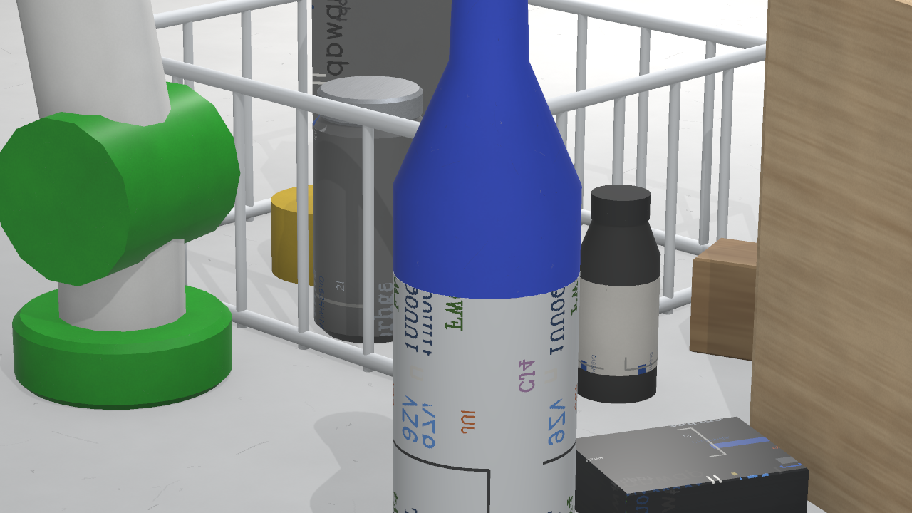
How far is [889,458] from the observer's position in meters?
1.21

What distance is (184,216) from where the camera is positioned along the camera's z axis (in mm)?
1381

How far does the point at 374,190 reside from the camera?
1.45 m

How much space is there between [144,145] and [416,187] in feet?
1.03

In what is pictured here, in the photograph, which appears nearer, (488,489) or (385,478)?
(488,489)

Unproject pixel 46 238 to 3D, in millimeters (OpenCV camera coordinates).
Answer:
(-205, -9, 1368)

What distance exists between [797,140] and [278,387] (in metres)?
0.32

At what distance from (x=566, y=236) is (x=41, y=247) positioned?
0.38 m

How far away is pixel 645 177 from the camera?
5.403ft

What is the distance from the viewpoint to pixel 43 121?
135.0cm

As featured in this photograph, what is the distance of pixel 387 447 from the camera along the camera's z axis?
4.365ft

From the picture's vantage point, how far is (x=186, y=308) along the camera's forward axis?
4.664ft

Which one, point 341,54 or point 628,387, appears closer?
point 628,387

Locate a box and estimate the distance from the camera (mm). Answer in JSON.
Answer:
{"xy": [688, 471], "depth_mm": 1225}

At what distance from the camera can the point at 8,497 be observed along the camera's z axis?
1266 millimetres

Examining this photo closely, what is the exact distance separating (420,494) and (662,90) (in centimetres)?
95.5

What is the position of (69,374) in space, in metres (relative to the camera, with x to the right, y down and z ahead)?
(-0.194, 0.059, 1.371)

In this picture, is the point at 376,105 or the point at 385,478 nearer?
the point at 385,478
